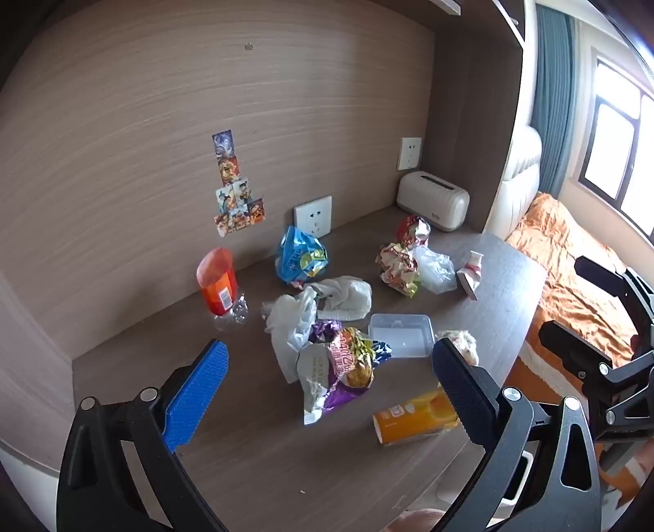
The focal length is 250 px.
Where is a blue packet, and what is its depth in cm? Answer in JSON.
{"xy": [301, 259], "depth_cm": 39.0}
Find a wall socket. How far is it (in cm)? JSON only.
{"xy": [312, 217], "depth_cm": 46.6}
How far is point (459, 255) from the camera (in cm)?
48.5
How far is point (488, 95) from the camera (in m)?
0.371
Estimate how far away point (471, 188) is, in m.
0.533
